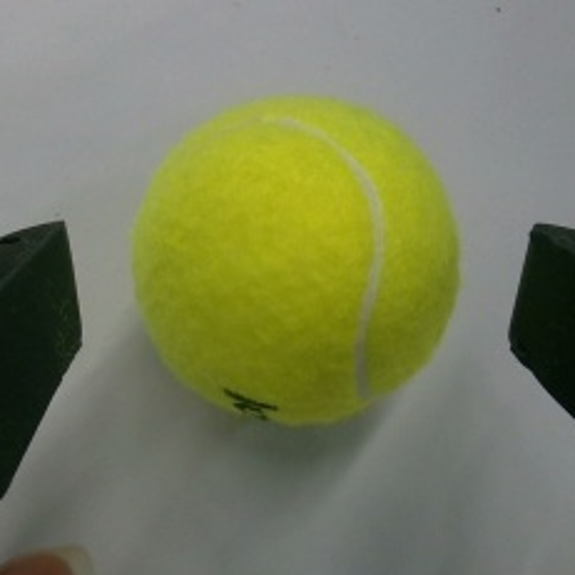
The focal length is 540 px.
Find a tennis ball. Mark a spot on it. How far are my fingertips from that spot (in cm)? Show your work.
Where the fingertips would meet: at (285, 275), depth ≈ 10.8 cm
Tennis ball: at (294, 245), depth ≈ 8.3 cm
Forward = object depth − fingertip depth = 8.3 − 10.8 = -2.5 cm
Right of the fingertips ≈ 0.0 cm
Down from the fingertips ≈ -0.4 cm
Distance = √(forward² + right² + down²) = √((-2.5)² + 0.0² + (-0.4)²) = 2.5 cm
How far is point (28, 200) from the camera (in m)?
0.145
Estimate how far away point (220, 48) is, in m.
0.176
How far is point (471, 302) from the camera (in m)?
0.157
